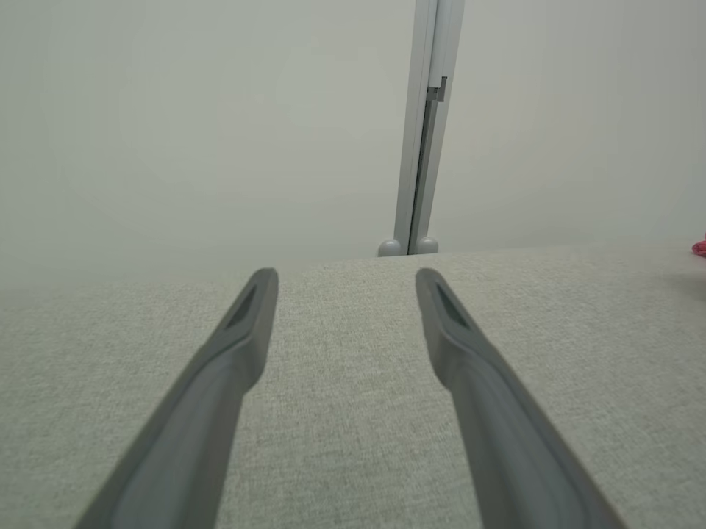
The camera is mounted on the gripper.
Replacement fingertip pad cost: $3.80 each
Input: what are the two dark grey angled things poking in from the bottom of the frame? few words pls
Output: The gripper's fingers
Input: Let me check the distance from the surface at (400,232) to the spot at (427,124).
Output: Roughly 18.7 cm in a straight line.
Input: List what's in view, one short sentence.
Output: Two grey gripper fingers, a pale fabric-like surface, white panels with a silver metal frame and latch, and a bit of something red at the right edge.
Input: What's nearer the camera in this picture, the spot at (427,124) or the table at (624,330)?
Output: The table is nearer.
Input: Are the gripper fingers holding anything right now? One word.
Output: No
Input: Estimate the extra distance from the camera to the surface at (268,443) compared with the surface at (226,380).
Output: Around 9.1 cm, I think.
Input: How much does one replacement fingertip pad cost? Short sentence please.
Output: One replacement fingertip pad costs $3.80.
